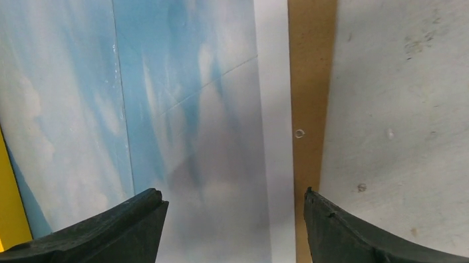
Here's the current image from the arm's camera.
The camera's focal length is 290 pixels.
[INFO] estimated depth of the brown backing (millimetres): 126
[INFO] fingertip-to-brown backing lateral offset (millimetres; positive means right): +36
